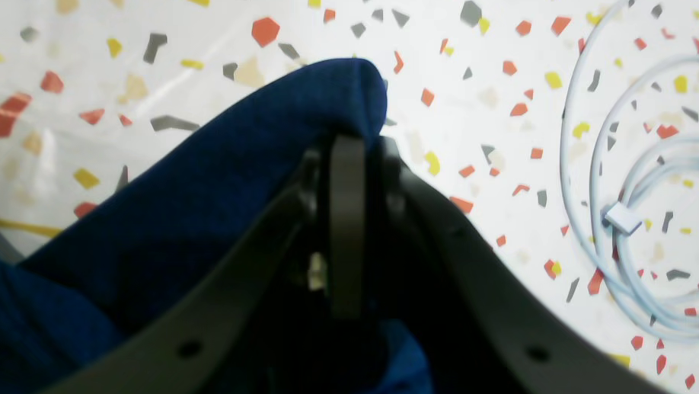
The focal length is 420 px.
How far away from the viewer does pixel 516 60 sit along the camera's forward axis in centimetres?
23.4

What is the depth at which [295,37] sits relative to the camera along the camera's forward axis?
0.204 m

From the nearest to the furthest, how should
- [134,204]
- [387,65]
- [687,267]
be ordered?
[134,204], [387,65], [687,267]

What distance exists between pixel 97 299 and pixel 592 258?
0.252 meters

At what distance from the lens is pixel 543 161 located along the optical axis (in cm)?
23.7

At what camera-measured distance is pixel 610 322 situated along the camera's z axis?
0.245 metres

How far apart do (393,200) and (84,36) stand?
0.545 ft

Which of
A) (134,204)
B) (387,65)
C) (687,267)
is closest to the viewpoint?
(134,204)

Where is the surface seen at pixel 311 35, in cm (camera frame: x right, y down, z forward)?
(-1.9, -7.9, 20.6)

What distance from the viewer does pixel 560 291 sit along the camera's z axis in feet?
0.777

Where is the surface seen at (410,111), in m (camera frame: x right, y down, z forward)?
(0.032, -0.044, 0.217)

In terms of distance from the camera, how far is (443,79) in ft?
0.730

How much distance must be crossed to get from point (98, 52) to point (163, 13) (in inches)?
1.28

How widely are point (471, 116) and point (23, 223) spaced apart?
214mm

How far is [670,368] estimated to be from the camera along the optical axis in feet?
0.837

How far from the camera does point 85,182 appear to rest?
18.0 cm

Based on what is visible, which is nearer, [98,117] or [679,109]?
[98,117]

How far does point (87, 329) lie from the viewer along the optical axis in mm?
151

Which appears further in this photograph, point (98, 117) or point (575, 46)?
point (575, 46)

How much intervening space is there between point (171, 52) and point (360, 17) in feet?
0.301

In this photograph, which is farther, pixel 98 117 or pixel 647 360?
pixel 647 360

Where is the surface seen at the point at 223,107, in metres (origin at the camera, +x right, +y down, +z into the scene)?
(-0.058, -0.041, 0.195)
